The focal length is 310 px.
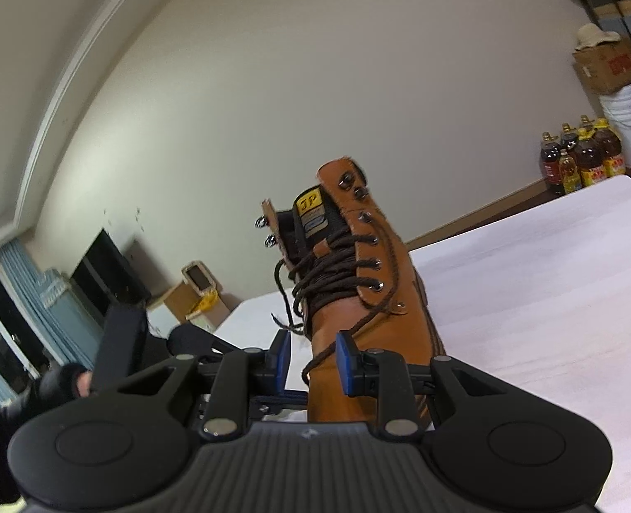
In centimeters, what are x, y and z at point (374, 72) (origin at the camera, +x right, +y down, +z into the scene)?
(31.6, -99.8, 142.4)

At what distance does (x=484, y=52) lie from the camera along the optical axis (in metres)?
1.205

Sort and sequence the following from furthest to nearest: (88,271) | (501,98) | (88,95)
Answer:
(88,271), (88,95), (501,98)

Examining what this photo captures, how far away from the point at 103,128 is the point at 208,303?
5.390ft

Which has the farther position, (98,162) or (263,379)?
(98,162)

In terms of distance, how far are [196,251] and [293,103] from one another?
1305 mm

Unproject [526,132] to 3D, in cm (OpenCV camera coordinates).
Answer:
(122.5, -73.2, 136.1)

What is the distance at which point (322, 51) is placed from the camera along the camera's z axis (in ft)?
4.632

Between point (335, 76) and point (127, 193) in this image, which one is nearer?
point (335, 76)

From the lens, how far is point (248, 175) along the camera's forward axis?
1855mm

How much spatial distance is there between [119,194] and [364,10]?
7.233 ft

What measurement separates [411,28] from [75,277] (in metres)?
3.459

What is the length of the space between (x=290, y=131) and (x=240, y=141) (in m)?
0.324

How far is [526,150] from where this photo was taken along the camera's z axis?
1.413 m

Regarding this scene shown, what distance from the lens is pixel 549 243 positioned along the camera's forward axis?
0.257 m

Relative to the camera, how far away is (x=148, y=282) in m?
2.491

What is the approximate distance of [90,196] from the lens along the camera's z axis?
85.52 inches

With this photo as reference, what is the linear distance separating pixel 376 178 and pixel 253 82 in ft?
3.060

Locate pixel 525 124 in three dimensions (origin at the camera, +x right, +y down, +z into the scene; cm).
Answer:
(120.9, -77.5, 134.0)

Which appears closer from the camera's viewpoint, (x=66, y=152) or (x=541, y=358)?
(x=541, y=358)

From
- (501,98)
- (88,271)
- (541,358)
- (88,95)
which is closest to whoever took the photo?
(541,358)

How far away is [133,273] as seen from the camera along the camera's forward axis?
2.220 m

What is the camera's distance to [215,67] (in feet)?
5.026
